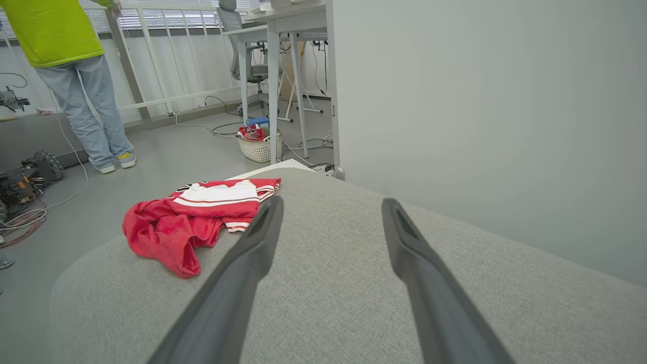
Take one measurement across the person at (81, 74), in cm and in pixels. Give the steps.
Actual size ≈ 32.2 cm
Edges: (51, 90), (107, 62)
Size in the image = √((107 - 51)² + (90 - 62)²) = 63 px
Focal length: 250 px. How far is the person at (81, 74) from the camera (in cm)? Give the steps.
Distance from the camera = focal length × actual size / size in the image = 250 × 32.2 / 63 = 127.8 cm
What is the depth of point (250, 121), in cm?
177.5
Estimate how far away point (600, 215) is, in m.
0.414
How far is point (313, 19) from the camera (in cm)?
83.5
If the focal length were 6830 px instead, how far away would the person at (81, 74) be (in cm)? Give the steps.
Distance from the camera = focal length × actual size / size in the image = 6830 × 32.2 / 63 = 3490.9 cm
